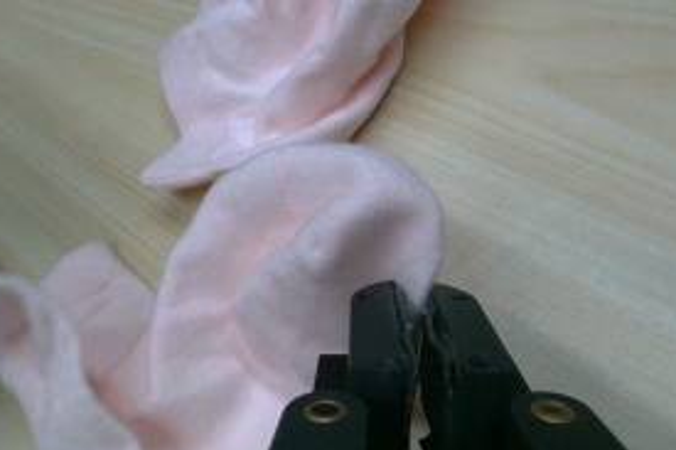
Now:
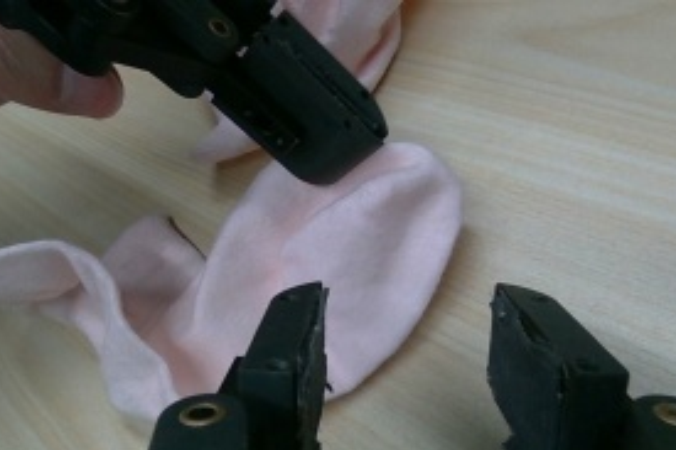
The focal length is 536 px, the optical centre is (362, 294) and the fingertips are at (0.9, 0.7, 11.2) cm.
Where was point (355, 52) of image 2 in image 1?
[348, 75]
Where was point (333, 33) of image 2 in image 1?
[323, 51]
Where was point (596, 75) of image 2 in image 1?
[630, 139]
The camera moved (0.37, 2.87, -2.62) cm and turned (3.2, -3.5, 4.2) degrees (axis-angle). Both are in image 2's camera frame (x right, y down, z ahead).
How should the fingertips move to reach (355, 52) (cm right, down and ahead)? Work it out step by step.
Match in image 1: (348, 75)
Lens distortion: small
Without the rotation = (348, 75) rotated by (-3.2, 3.5, -4.2) degrees = (366, 110)
Parallax in y = 110 - 52 = 58 px
Pixels from centre = 110 - 294 = -184 px
Depth = (focal length * move down - pixels from centre * move ahead) / parallax = (536 * 2.87 - (-184) * (-2.62)) / 58 = (1538.32 - 482.08) / 58 = 1056.24 / 58 = 18.2 cm
Right of the camera = (x - centre x) * depth / focal length = (355 - 362) * 18.2 / 536 = -0.2 cm
Down from the camera = (y - centre y) * depth / focal length = (52 - 294) * 18.2 / 536 = -8.2 cm
From the fingertips = (right, down, depth) - fingertips = (-0.2, -8.2, 18.2) - (0.9, 0.7, 11.2) = (-1.1, -8.9, 7.0) cm
Would the fingertips close on that exact spot? no
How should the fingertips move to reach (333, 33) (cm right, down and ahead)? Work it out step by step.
Match in image 1: (323, 51)
Lens distortion: small
Without the rotation = (323, 51) rotated by (-3.2, 3.5, -4.2) degrees = (340, 89)
Parallax in y = 89 - 33 = 56 px
Pixels from centre = 89 - 294 = -205 px
Depth = (focal length * move down - pixels from centre * move ahead) / parallax = (536 * 2.87 - (-205) * (-2.62)) / 56 = (1538.32 - 537.1) / 56 = 1001.22 / 56 = 17.9 cm
Right of the camera = (x - centre x) * depth / focal length = (333 - 362) * 17.9 / 536 = -1.0 cm
Down from the camera = (y - centre y) * depth / focal length = (33 - 294) * 17.9 / 536 = -8.7 cm
From the fingertips = (right, down, depth) - fingertips = (-1.0, -8.7, 17.9) - (0.9, 0.7, 11.2) = (-1.9, -9.4, 6.7) cm
Would the fingertips close on that exact spot? no
